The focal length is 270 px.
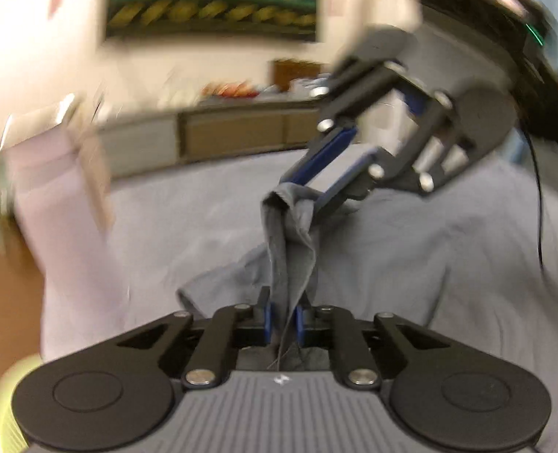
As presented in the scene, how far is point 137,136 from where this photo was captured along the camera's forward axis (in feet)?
3.61

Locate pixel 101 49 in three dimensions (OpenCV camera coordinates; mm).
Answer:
(-971, -958, 999)

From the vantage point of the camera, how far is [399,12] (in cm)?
136.0

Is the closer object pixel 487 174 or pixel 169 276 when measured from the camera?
pixel 169 276

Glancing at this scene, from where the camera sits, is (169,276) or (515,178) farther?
(515,178)

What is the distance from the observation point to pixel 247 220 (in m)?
0.32

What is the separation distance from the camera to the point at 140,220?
0.32 meters

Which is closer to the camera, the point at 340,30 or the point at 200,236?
the point at 200,236

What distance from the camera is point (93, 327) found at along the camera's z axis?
7.11 inches

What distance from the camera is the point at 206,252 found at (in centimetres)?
27.5

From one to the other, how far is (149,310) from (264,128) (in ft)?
4.40

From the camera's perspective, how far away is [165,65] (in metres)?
1.26

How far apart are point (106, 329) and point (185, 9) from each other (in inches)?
62.25

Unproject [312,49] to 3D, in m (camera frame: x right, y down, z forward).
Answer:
(0.230, -1.279, 1.658)

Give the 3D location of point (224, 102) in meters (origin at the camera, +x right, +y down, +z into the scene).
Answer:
(-0.279, -0.626, 1.264)

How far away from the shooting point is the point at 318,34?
152.8cm

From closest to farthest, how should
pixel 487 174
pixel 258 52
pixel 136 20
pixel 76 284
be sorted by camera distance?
pixel 76 284
pixel 487 174
pixel 136 20
pixel 258 52

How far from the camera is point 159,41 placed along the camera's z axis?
1157 millimetres

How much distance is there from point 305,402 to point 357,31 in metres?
2.42

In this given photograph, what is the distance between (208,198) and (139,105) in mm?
1284

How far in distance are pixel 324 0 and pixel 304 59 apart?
542 millimetres

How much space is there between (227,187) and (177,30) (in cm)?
133.6

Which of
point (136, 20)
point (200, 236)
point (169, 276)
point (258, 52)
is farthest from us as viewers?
point (258, 52)
